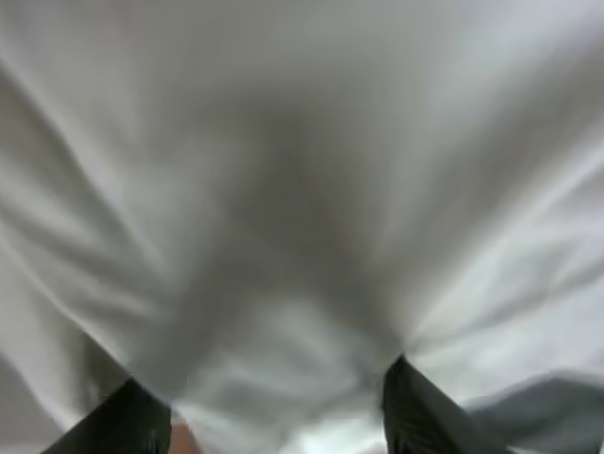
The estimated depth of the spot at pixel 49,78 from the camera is 7 cm.
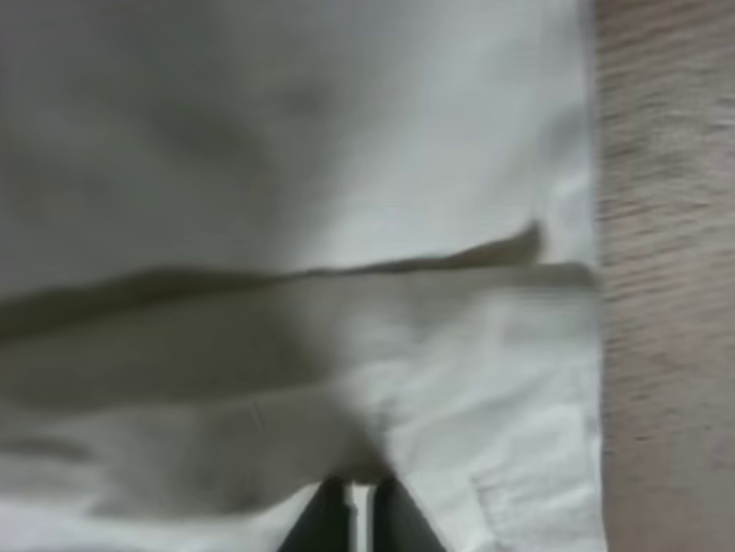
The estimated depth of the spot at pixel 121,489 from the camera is 12 cm.
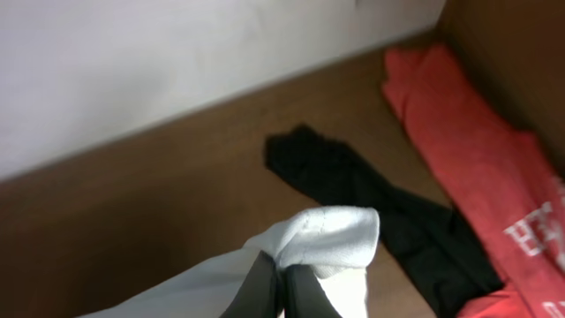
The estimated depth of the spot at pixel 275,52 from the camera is 60 cm.
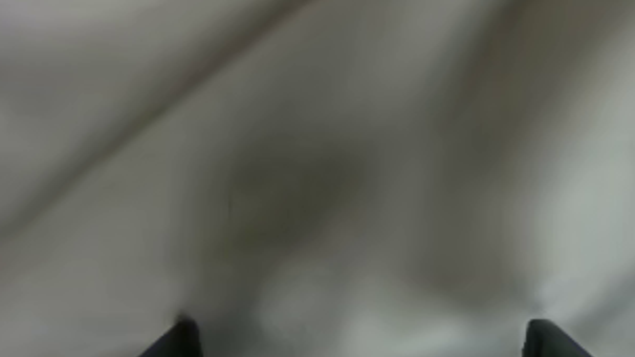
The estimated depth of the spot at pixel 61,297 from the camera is 12 cm.
